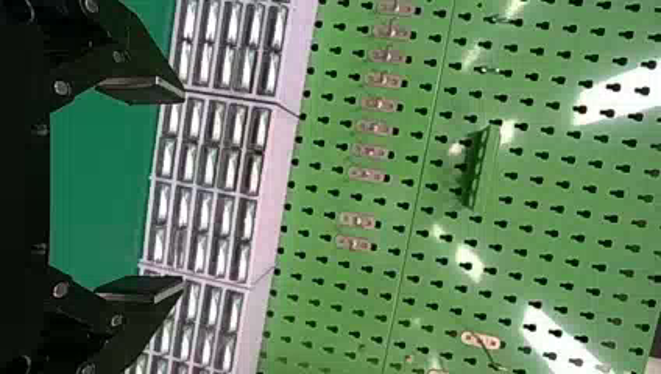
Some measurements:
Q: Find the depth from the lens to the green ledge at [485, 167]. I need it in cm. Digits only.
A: 61.6
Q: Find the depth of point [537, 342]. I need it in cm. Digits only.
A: 68.9
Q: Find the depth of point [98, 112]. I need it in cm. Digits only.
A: 49.1
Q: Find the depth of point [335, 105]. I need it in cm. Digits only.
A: 72.2
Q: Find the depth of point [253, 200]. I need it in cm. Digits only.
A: 59.3
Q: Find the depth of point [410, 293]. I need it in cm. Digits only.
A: 72.1
